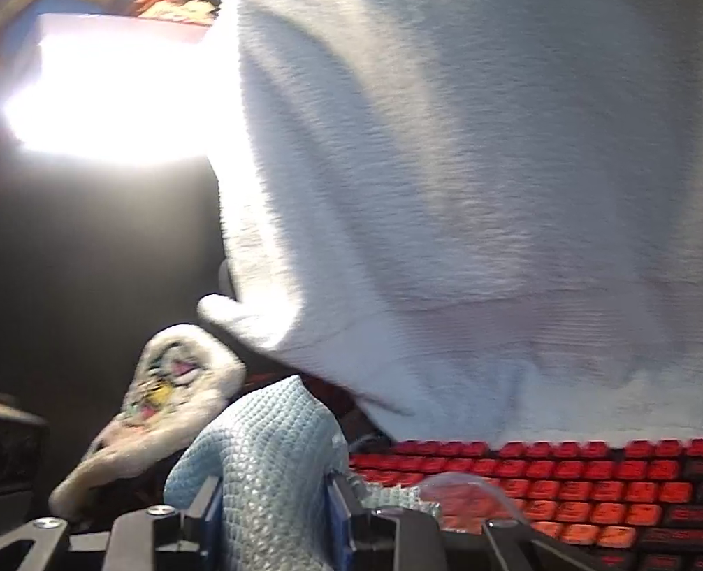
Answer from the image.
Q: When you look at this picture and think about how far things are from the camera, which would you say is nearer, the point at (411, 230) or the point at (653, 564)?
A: The point at (653, 564)
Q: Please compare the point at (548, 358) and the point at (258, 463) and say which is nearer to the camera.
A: The point at (258, 463)
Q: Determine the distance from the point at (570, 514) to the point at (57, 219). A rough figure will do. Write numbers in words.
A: Eighteen inches
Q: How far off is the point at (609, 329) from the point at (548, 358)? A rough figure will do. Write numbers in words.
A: Two inches
